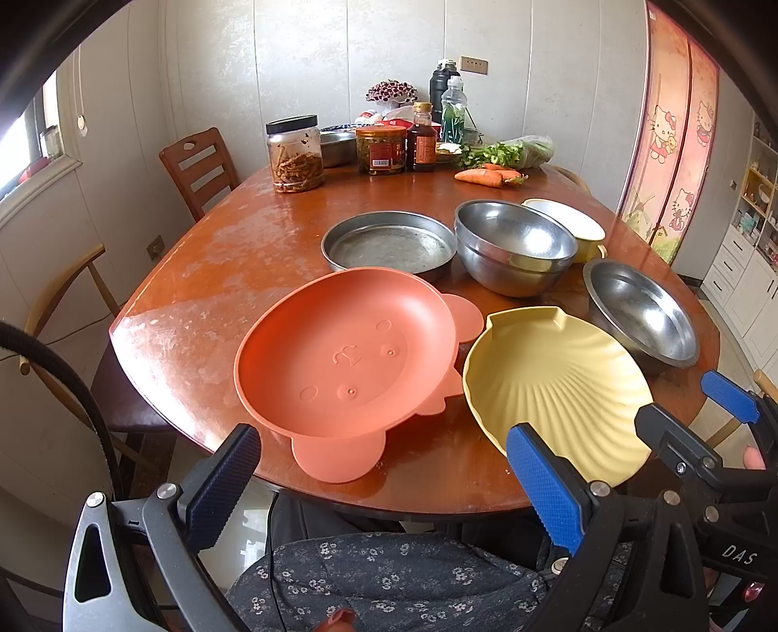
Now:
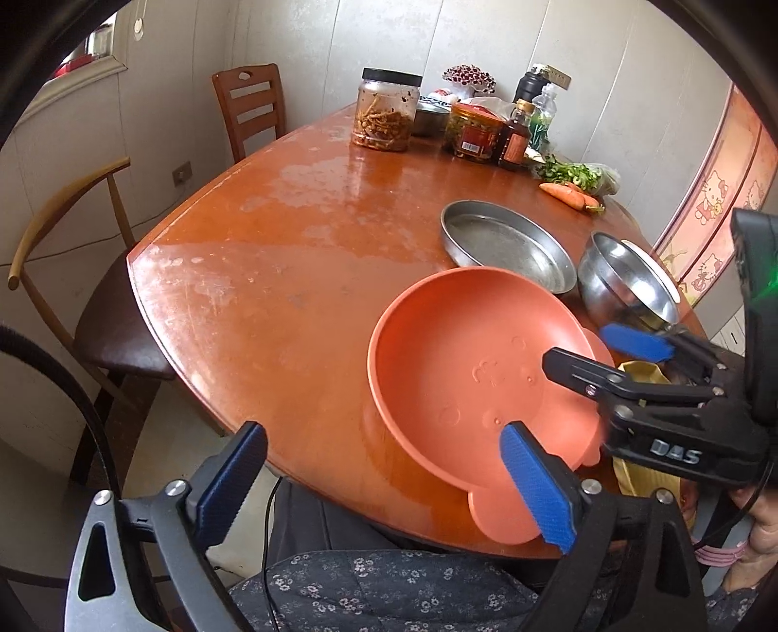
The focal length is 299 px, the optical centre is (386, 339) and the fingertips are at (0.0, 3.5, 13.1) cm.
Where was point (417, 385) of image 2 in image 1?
[283, 376]
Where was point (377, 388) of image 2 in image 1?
[239, 387]
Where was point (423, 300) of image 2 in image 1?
[288, 311]
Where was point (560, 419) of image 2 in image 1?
[415, 380]
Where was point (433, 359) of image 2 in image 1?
[299, 355]
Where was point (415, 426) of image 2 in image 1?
[275, 407]
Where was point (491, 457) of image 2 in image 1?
[341, 419]
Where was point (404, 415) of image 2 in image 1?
[265, 401]
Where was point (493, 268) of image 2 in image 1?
[353, 269]
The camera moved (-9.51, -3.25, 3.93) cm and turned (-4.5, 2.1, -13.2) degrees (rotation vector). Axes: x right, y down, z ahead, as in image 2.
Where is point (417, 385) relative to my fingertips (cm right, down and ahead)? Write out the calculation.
Same point in image 1: (283, 376)
Lens distortion: small
Without the rotation = (283, 376) rotated by (4.5, -2.1, 13.2) degrees = (268, 327)
Disparity in x = 268 - 417 = -149 px
Pixels from centre = 268 - 386 = -118 px
Depth = (focal length * move right - pixels from centre * move ahead) / disparity = (299 * (-9.51) - (-118) * 3.93) / (-149) = (-2843.49 - (-463.74)) / (-149) = -2379.75 / (-149) = 16.0 cm
Right of the camera = (x - centre x) * depth / focal length = (417 - 386) * 16.0 / 299 = 1.7 cm
Down from the camera = (y - centre y) * depth / focal length = (385 - 339) * 16.0 / 299 = 2.5 cm
Offset = (right, down, depth) - fingertips = (1.7, 2.5, 16.0) - (0.0, 3.5, 13.1) = (1.7, -1.0, 2.9) cm
If I closed now, would that point be between the fingertips? no
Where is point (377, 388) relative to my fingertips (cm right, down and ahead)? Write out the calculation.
Same point in image 1: (239, 387)
Lens distortion: too large to triangulate
Depth by eye: about 12.3 cm
Right of the camera = (x - centre x) * depth / focal length = (377 - 386) * 12.3 / 299 = -0.4 cm
Down from the camera = (y - centre y) * depth / focal length = (388 - 339) * 12.3 / 299 = 2.0 cm
Offset = (right, down, depth) - fingertips = (-0.4, 2.0, 12.3) - (0.0, 3.5, 13.1) = (-0.4, -1.5, -0.8) cm
If I closed now, would that point be between the fingertips? maybe
